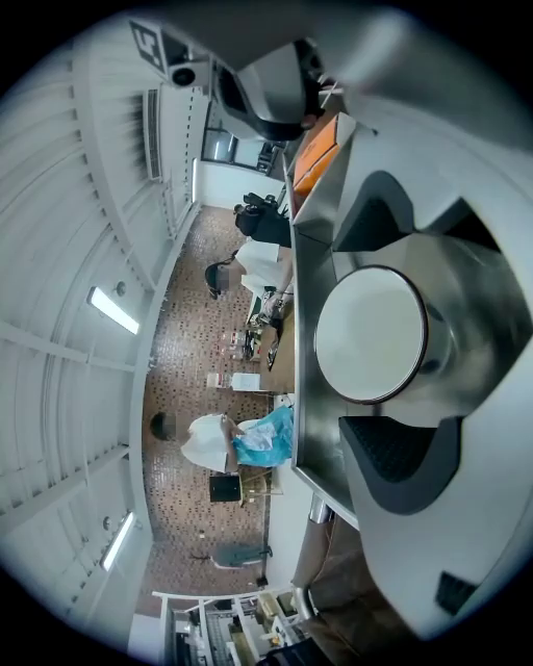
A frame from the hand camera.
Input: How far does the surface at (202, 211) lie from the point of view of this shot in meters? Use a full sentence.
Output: The surface at (202, 211) is at a depth of 4.04 metres.
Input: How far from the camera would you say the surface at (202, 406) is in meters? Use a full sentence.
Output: The range from the camera to the surface at (202, 406) is 2.55 metres.
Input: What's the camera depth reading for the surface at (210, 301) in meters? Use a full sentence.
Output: From the viewpoint of this photo, the surface at (210, 301) is 3.23 metres away.
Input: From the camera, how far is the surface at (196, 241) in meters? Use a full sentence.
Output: Along the camera's viewing axis, the surface at (196, 241) is 3.61 metres out.
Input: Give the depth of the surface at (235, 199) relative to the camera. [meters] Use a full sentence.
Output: From where the picture was taken, the surface at (235, 199) is about 4.06 metres away.
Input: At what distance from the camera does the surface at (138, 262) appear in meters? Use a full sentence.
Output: The camera depth at the surface at (138, 262) is 2.10 metres.
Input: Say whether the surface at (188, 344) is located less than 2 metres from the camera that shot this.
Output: No.
